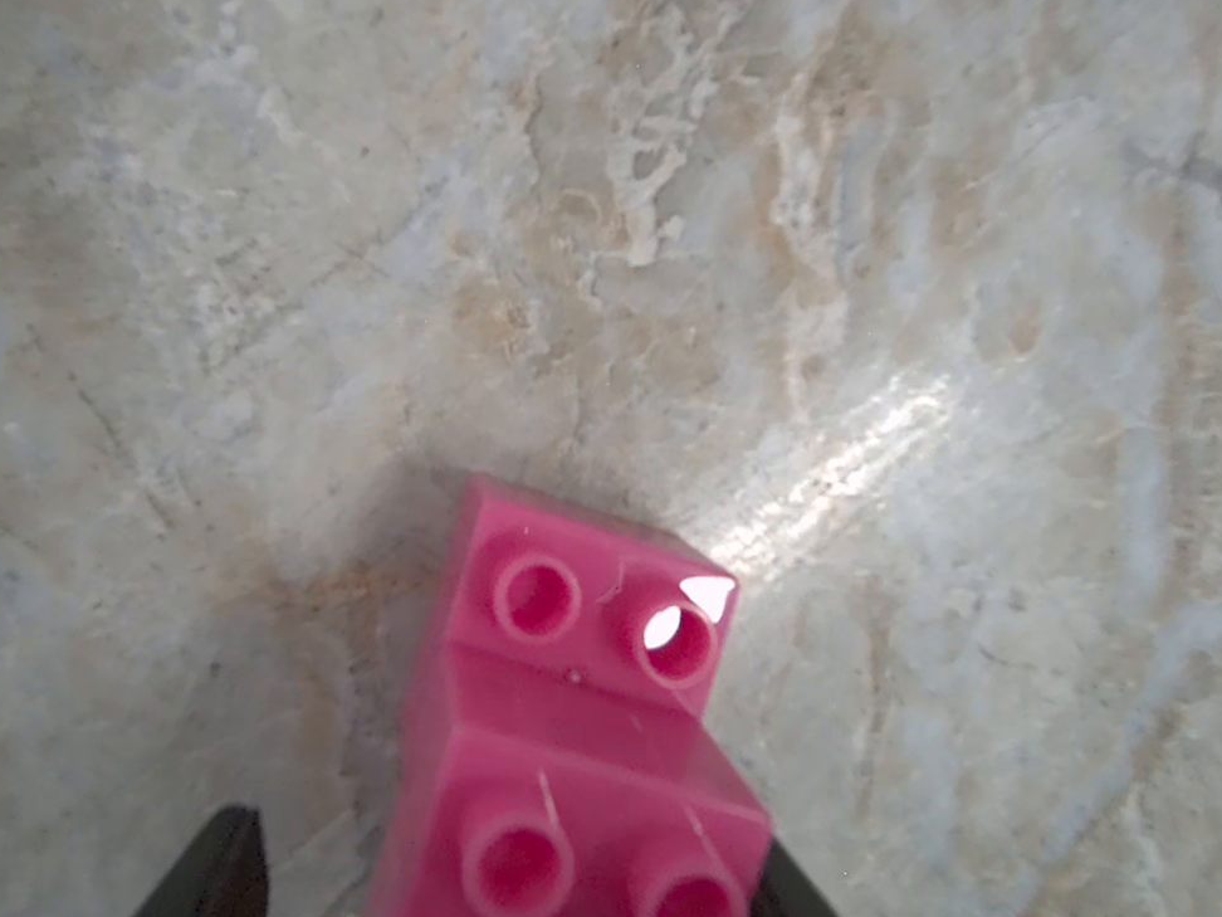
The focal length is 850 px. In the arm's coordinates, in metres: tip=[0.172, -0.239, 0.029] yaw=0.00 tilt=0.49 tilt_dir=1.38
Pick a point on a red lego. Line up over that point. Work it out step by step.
Red lego: pixel (576, 835)
Going straight down, the gripper lands at: (488, 838)
Gap right in the picture ≈ 0.005 m
Gap up in the picture ≈ 0.012 m
Picture right, in the arm's axes = (cos(yaw), sin(yaw)) = (cos(0.00), sin(0.00)) = (1.000, 0.000)
Picture up, in the arm's axes = (-sin(yaw), cos(yaw)) = (0.000, 1.000)
Move = gap right · picture right + gap up · picture up = 0.005 · (1.000, 0.000) + 0.012 · (0.000, 1.000) = (0.005, 0.012) m
Goal = tip + move = (0.172, -0.239) + (0.005, 0.012) = (0.177, -0.227) m
Length of the move = √(0.005² + 0.012²) = 0.013 m
Lined up to begin with (within 0.02 m)? 0.013 < 0.02, so yes
